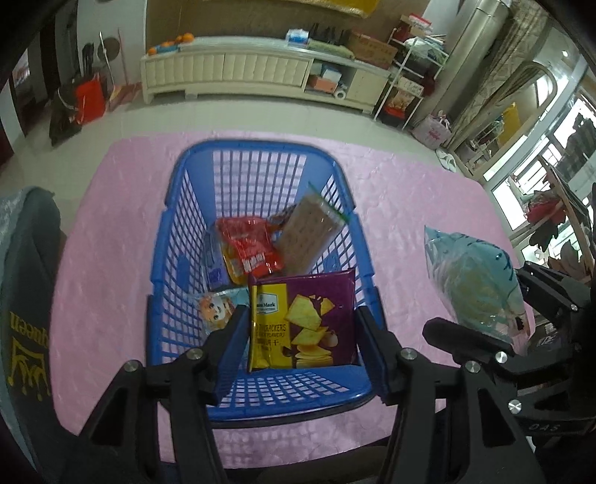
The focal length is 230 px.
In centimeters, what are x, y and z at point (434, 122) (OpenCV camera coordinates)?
(105.1, -100.1, 136.0)

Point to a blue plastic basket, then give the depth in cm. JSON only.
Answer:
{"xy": [261, 147], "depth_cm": 22.9}

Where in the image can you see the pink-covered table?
(93,231)

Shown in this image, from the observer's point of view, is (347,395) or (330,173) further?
(330,173)

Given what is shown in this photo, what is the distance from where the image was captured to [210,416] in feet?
0.341

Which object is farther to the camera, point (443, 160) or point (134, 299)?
point (443, 160)

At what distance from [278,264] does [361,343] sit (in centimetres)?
18.0

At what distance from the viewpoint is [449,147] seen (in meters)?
1.619

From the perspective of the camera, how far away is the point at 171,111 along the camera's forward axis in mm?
1058

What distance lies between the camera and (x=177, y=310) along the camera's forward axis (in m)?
0.164

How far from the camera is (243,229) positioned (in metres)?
0.265

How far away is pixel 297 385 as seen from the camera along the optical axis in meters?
0.165

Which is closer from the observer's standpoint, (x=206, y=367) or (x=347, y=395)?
(x=206, y=367)

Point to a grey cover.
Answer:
(26, 279)

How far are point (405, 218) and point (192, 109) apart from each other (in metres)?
1.376

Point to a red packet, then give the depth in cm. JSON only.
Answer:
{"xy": [250, 250], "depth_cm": 25.7}

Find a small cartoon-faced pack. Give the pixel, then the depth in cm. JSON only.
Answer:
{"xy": [218, 311], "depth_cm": 20.3}

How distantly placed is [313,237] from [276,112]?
1311 mm

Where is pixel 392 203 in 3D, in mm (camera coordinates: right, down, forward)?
(182, -93, 423)

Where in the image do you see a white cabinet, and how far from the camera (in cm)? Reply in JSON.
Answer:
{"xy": [231, 71], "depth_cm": 105.7}

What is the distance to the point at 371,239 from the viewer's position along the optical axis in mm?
363

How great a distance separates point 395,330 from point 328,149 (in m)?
0.376

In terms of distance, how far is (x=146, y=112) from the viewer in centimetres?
101.9
